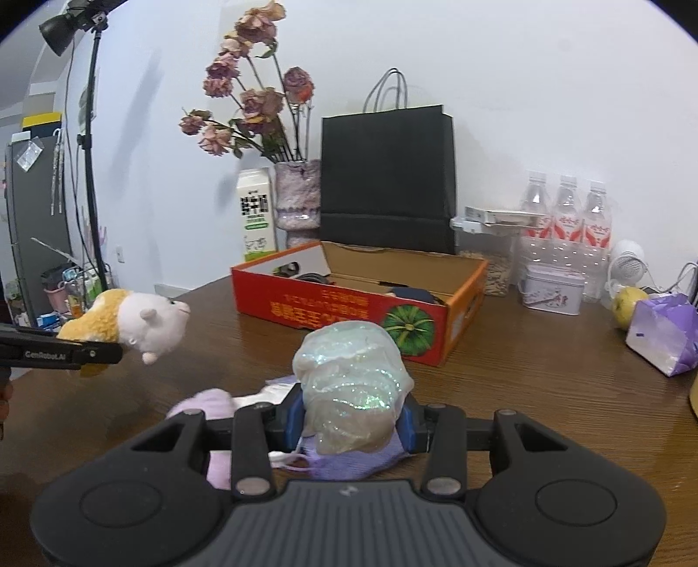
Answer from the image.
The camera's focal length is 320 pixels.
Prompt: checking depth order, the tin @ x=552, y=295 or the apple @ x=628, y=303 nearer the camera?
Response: the apple

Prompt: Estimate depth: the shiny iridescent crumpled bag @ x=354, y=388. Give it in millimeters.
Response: approximately 115 mm

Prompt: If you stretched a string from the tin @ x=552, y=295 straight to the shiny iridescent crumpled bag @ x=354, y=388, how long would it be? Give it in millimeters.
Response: approximately 454 mm

